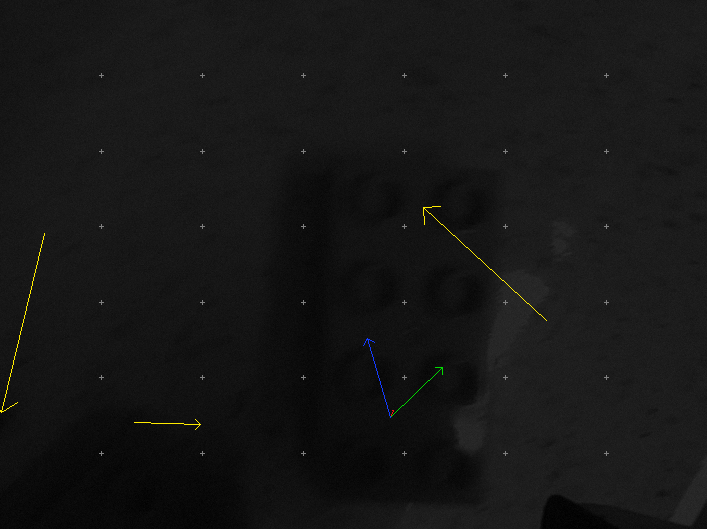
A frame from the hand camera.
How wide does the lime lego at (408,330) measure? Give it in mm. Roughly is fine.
Approximately 32 millimeters.
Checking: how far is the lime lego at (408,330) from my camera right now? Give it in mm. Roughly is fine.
124 millimeters.
